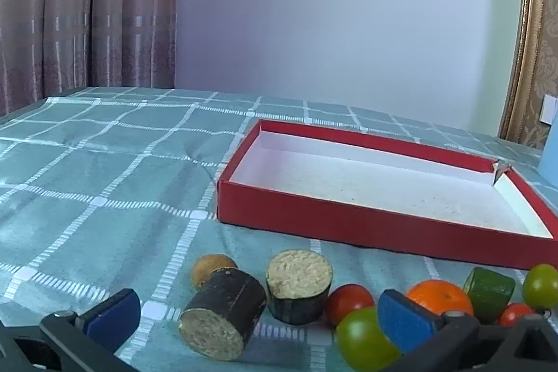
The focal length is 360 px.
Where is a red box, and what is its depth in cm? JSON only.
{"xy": [292, 178], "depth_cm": 35.2}
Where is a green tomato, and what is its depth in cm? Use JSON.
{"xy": [367, 351], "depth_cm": 14.9}
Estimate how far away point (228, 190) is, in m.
0.255
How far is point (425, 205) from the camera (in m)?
0.331
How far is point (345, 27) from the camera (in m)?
1.077
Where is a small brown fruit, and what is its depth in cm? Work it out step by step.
Position in the image: (201, 264)
Opposite edges: (191, 277), (228, 256)
Size in pixels = √((228 - 191)² + (277 - 256)²) = 43 px
Physical size ≈ 2.4 cm
Depth = focal length · physical size / size in pixels = 360 · 2.4 / 43 = 20.1 cm
